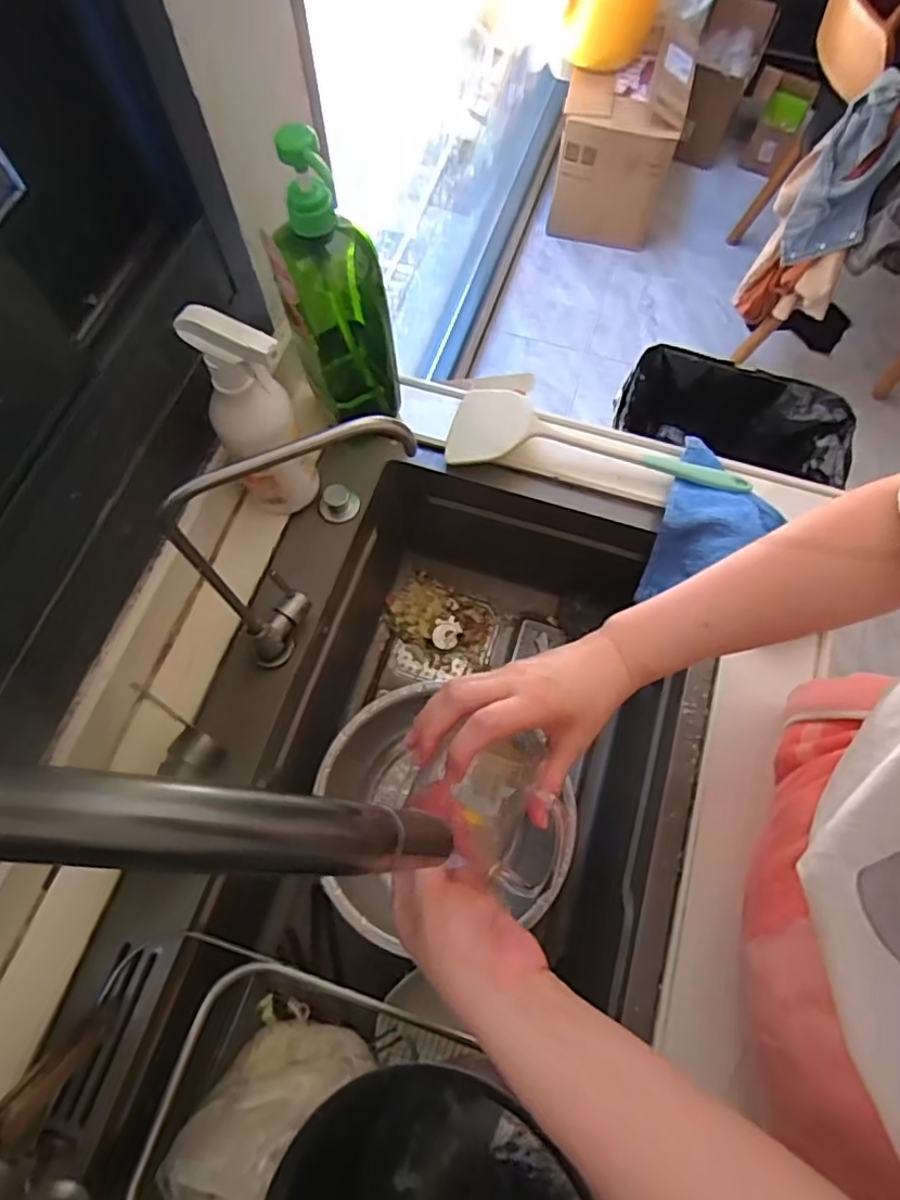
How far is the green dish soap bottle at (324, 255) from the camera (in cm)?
54.2
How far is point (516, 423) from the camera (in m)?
0.631
